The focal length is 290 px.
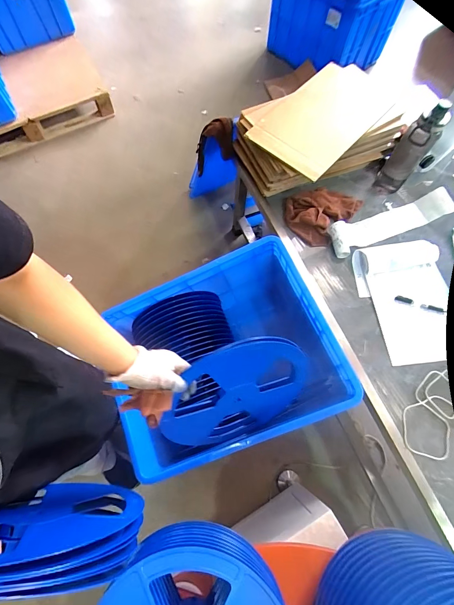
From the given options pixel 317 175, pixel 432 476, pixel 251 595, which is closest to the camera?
pixel 251 595

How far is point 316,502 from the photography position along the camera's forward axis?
0.724 metres

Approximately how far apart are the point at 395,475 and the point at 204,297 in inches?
36.64

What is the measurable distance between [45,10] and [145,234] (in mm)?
1450

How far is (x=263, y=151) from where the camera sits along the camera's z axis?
32.56 inches

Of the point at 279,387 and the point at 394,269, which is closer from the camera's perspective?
the point at 279,387

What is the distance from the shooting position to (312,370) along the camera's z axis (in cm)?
106.7

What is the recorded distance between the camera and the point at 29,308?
1.088ft

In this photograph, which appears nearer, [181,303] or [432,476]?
[432,476]

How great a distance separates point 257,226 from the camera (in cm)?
134.9

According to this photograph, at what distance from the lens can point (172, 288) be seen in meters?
0.845

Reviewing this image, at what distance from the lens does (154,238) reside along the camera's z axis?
1.411 metres

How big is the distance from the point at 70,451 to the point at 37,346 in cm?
29.5

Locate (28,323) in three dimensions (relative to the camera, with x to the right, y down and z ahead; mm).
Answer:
(-249, 27, 350)

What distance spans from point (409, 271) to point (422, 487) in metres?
0.541

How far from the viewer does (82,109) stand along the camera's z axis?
1695mm

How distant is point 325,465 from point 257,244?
833mm

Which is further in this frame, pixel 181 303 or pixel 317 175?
pixel 181 303

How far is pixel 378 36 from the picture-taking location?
64.26 inches

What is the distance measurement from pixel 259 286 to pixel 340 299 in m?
0.298

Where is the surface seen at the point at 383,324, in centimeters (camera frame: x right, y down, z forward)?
(41.8, 6.2, 79.6)

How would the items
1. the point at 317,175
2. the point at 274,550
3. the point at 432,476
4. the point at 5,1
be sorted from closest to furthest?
the point at 274,550
the point at 432,476
the point at 317,175
the point at 5,1

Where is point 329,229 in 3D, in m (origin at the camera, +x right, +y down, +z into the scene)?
(0.295, -0.211, 0.870)
